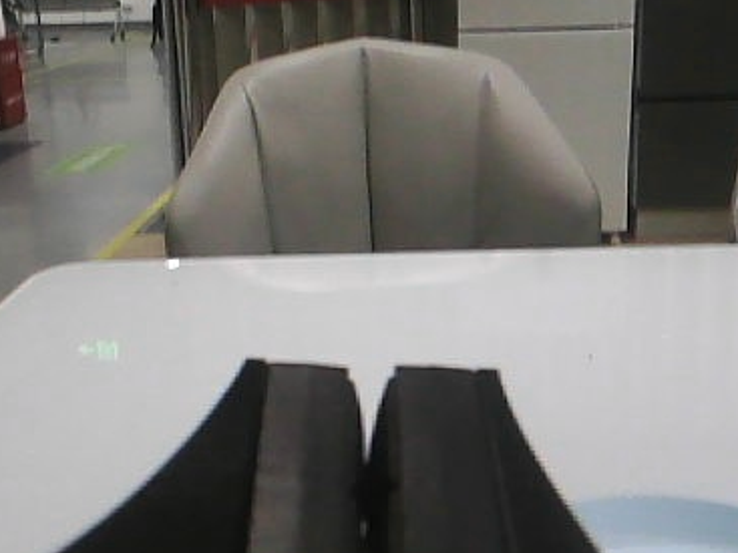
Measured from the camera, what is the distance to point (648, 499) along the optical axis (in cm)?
51.3

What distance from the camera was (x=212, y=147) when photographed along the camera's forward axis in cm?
112.5

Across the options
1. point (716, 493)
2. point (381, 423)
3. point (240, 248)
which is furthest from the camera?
point (240, 248)

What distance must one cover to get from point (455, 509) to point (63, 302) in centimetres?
79.7

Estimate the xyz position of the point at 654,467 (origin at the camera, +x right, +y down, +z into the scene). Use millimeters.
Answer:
(155, 103, 545)

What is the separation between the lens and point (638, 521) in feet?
1.634

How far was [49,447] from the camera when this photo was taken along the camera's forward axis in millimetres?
599

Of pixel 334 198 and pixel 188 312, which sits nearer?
pixel 188 312

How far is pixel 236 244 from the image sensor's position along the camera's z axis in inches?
43.64

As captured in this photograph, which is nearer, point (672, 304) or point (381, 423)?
point (381, 423)

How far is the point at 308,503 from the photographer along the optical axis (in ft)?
0.297

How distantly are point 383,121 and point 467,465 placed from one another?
44.07 inches

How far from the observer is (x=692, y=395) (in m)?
0.627

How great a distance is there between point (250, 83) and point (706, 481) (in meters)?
0.793

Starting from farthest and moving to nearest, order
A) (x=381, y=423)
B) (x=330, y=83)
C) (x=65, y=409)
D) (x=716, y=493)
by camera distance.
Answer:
(x=330, y=83), (x=65, y=409), (x=716, y=493), (x=381, y=423)

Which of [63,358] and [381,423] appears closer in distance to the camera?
[381,423]

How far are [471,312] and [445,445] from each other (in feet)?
2.255

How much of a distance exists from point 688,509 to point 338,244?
0.729 m

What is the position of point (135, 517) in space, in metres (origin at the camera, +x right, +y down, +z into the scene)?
(-0.020, 0.020, 0.085)

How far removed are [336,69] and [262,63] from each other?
0.304ft

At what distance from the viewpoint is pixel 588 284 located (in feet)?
2.728

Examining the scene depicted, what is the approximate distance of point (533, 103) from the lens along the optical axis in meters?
1.164

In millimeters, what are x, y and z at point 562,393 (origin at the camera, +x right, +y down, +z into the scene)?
(124, 74, 639)
